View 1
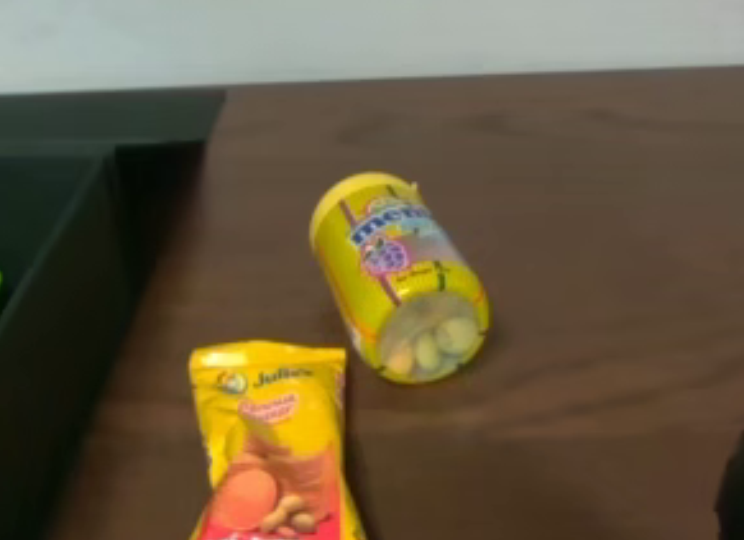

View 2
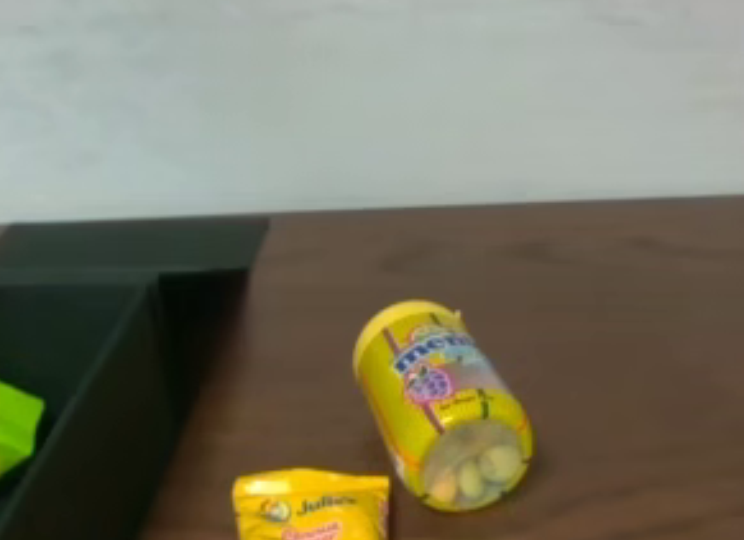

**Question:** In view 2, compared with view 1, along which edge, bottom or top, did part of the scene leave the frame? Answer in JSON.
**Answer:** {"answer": "bottom"}

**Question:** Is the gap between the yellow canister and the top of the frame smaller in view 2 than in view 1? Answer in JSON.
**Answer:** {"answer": "no"}

